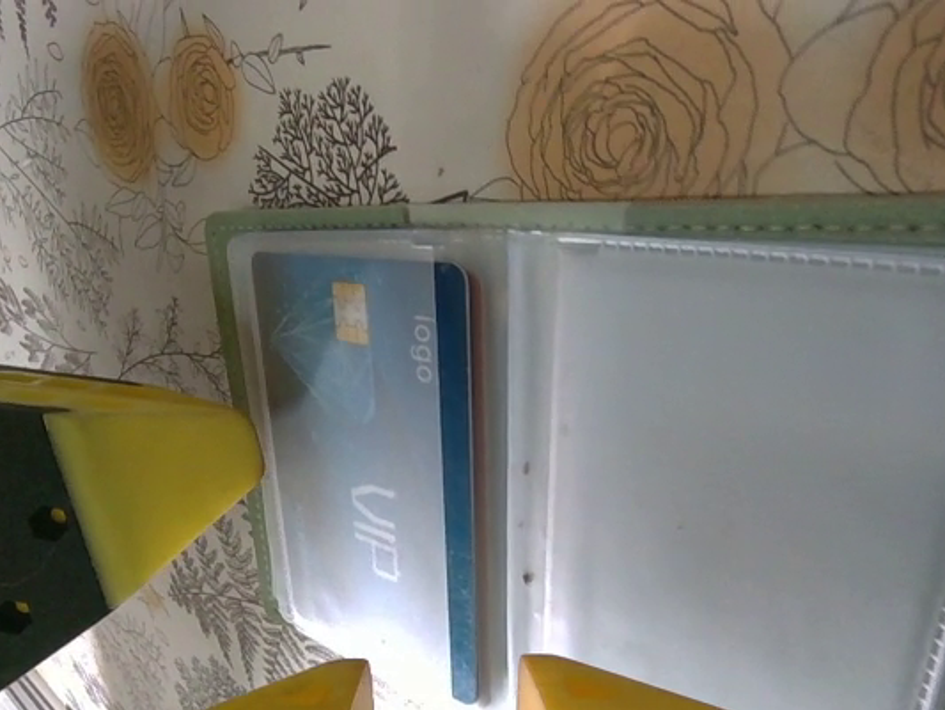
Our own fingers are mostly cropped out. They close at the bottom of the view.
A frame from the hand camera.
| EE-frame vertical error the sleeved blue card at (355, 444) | up 1 centimeter |
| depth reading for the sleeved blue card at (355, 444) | 14 centimeters |
